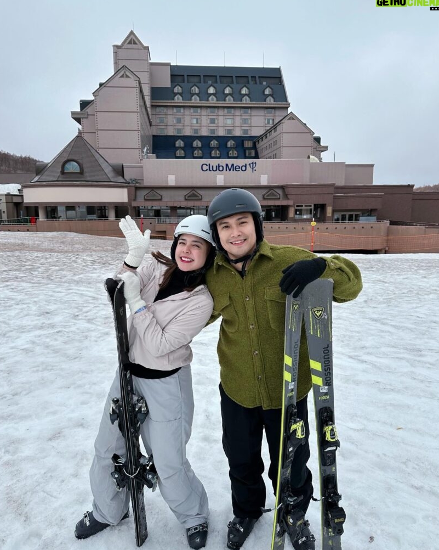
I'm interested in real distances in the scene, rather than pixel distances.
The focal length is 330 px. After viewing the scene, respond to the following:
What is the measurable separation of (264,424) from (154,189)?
3329 cm

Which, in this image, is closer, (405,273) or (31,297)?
(31,297)

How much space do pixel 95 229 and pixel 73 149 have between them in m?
8.95

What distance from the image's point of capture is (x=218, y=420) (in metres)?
3.81

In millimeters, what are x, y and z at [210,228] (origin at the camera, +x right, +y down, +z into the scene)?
(-61, -325, 2288)

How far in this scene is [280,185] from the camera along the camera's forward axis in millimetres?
34146

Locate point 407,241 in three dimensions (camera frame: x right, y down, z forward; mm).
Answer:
(13133, -2316, 22816)

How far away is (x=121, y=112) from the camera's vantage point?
1417 inches

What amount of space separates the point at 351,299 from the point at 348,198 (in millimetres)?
35016

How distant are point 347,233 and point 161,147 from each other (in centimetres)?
3195

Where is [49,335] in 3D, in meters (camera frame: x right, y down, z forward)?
(-3.06, 1.09, 5.87)

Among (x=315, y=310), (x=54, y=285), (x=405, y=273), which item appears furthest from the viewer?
(x=405, y=273)

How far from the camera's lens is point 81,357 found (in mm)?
5208

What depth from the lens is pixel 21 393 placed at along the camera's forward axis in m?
4.13

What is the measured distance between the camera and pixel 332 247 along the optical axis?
2349cm

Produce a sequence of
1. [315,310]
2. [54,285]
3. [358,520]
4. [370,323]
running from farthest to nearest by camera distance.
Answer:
[54,285] → [370,323] → [358,520] → [315,310]

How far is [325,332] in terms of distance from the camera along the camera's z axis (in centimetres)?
210

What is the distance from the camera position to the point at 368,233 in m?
25.2

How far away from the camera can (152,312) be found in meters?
2.22

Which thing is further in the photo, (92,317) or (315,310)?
(92,317)

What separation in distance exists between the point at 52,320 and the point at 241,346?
18.4ft

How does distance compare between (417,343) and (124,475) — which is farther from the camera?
(417,343)

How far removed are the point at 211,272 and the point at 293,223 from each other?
24422mm
